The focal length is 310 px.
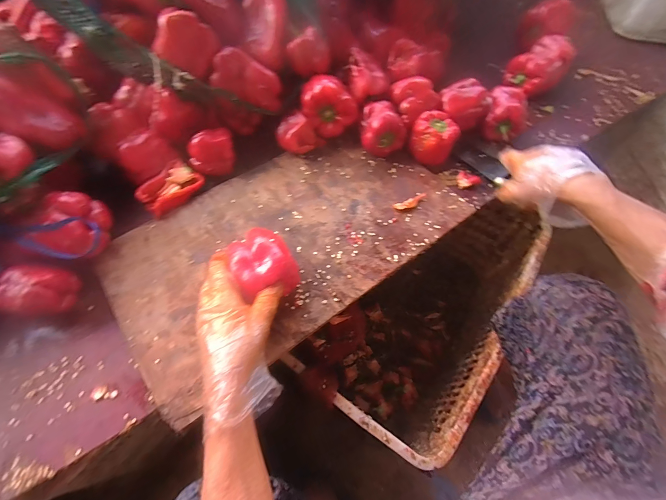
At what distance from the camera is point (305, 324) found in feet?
1.40

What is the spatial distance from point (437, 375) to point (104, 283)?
26.04 inches

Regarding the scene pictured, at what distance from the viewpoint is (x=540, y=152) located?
1.488 ft

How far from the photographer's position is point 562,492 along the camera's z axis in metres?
0.33

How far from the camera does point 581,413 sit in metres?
0.34

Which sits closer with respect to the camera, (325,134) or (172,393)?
(172,393)

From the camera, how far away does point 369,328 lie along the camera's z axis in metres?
0.78

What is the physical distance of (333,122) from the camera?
1.843 feet

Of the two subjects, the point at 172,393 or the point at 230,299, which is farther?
the point at 172,393

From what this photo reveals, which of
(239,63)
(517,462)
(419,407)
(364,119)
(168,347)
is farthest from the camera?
(419,407)

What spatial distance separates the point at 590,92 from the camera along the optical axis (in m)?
0.70

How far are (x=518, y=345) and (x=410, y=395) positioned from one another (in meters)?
0.30

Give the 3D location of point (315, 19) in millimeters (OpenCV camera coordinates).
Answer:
(-31, -401, 549)

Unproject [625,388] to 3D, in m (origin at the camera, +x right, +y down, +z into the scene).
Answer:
(0.314, 0.149, 0.338)

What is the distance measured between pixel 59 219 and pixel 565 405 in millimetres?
690

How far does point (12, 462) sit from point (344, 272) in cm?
44.2

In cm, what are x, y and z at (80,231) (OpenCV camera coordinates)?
(-36.9, -2.7, 46.0)

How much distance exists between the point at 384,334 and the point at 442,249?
11.10 inches

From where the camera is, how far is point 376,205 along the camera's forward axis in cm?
52.9

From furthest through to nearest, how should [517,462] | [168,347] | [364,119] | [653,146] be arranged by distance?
[653,146]
[364,119]
[168,347]
[517,462]

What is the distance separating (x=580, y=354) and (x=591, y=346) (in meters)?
0.01

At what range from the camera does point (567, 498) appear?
0.33 m
